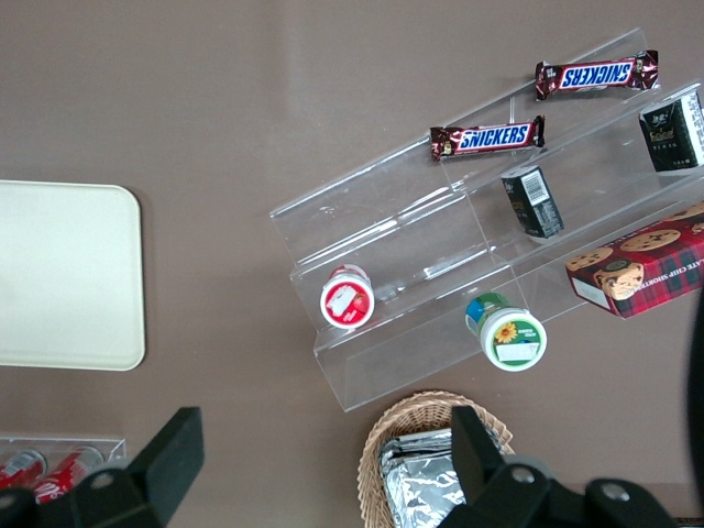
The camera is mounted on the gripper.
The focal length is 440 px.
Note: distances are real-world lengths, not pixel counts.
Q1. Distance between the spot at <481, 127> and the spot at <561, 373> please
A1. 35.2 centimetres

Q2. Along the viewing direction, how far away is the spot at <481, 127>?
A2. Roughly 51.1 centimetres from the viewpoint.

Q3. is the spot at <381, 204> closer than 20 centimetres to the camera
(yes/no)
A3. No.

